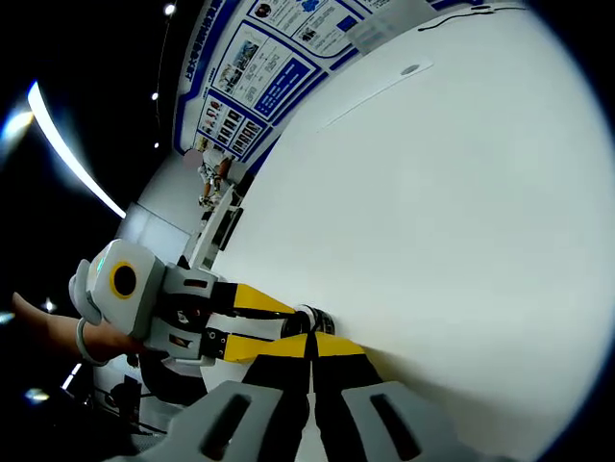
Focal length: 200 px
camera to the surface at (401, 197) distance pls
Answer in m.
0.145 m
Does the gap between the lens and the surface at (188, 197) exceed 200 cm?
Yep
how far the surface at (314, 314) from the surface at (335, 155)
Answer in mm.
227 mm
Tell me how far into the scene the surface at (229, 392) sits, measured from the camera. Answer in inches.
1.9 in
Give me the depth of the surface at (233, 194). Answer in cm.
213.2 cm
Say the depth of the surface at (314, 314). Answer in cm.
13.2 cm
